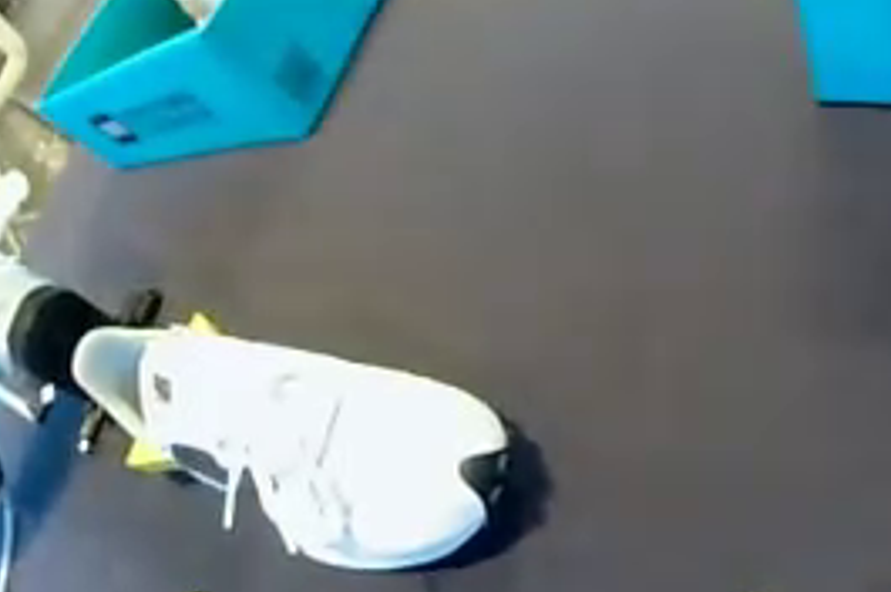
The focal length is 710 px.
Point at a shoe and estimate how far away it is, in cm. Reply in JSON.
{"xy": [374, 469], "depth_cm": 31.7}
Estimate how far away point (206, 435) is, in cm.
35.9
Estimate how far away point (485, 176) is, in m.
0.46
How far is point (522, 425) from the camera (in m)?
0.37
